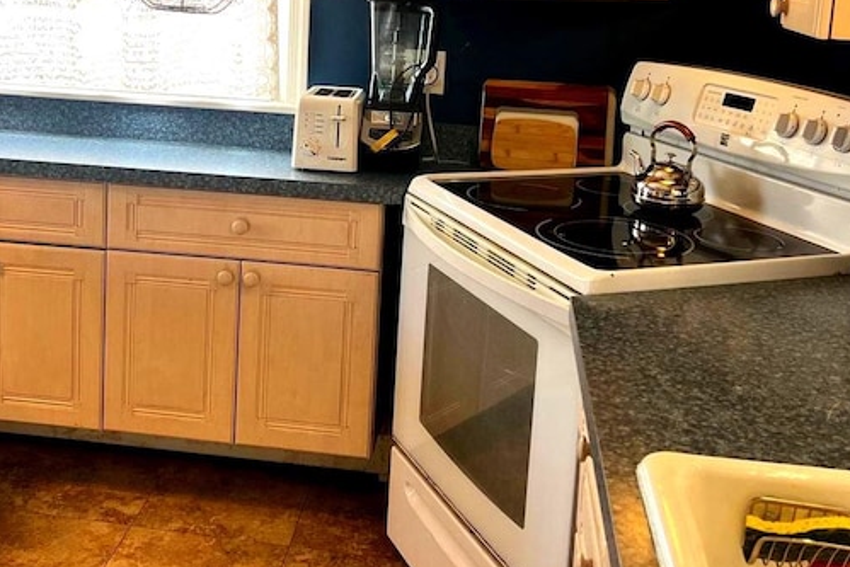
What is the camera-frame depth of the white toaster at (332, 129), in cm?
285.4
